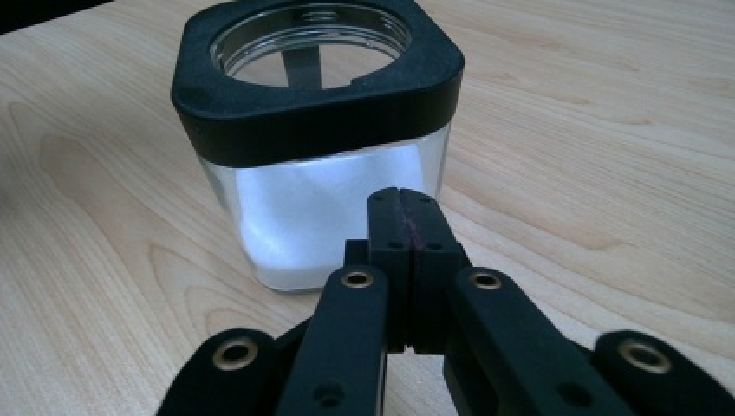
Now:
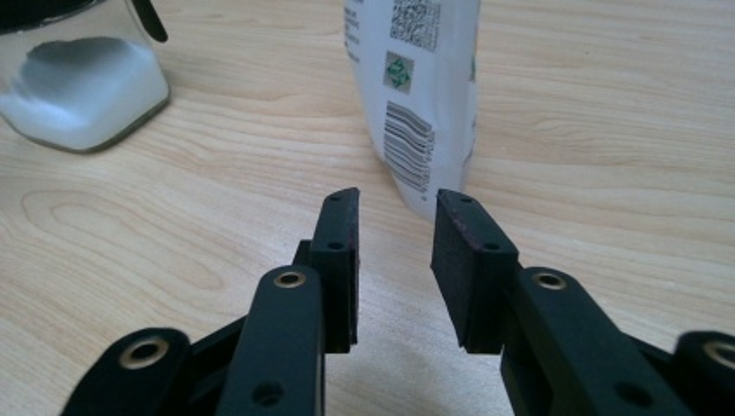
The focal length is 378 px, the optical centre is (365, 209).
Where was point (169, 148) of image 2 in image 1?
hidden
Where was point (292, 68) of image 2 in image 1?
[604, 184]
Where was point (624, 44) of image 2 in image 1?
out of view
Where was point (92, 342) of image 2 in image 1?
out of view
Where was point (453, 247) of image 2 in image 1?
on the gripper
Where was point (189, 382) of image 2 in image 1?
on the gripper
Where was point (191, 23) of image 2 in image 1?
hidden
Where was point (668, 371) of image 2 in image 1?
on the gripper
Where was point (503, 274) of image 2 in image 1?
on the gripper
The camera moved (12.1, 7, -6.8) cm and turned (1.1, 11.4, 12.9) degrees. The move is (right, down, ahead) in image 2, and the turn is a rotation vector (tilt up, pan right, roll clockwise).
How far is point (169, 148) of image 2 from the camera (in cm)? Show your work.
In image 1: hidden, so can't triangulate
Depth by eye ≈ 20.5 cm
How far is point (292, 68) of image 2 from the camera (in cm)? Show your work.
In image 1: (604, 184)
Lens distortion: small
With the camera's turn undone = (604, 184) rotated by (-1.1, -11.4, -12.9) degrees = (500, 153)
Disparity in x = 500 − 292 = 208 px
Pixels from centre = 500 − 365 = 135 px
Depth = (focal length × move right − pixels from centre × move ahead) ÷ disparity = (378 × 12.1 − 135 × (-6.8)) ÷ 208 = (4573.8 − (-918)) ÷ 208 = 5491.8 ÷ 208 = 26.4 cm
